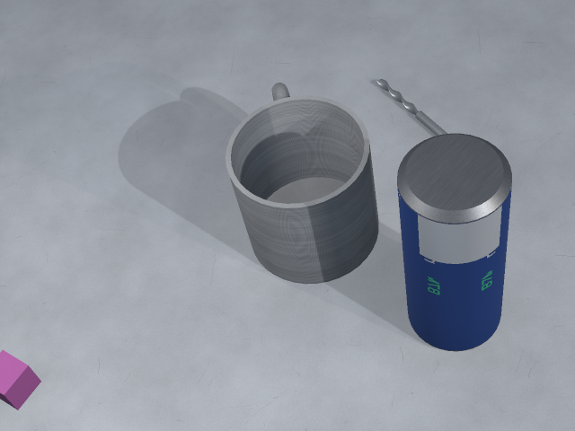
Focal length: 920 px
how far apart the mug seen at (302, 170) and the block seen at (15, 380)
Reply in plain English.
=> approx 21.8 cm
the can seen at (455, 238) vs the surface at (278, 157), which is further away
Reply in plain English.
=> Looks like the surface at (278, 157).
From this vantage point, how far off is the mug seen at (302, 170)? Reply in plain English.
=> Looks like 59.8 cm.
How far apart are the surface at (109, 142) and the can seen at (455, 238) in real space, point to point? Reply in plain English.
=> Roughly 31.3 cm in a straight line.
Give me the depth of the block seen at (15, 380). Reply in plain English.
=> It's roughly 52.8 cm from the lens.
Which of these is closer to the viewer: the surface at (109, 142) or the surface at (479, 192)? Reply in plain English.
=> The surface at (479, 192), I think.
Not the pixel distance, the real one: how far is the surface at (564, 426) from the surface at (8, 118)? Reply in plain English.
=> Approximately 44.4 cm.
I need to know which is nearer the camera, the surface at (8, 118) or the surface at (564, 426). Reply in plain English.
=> The nearer one is the surface at (564, 426).
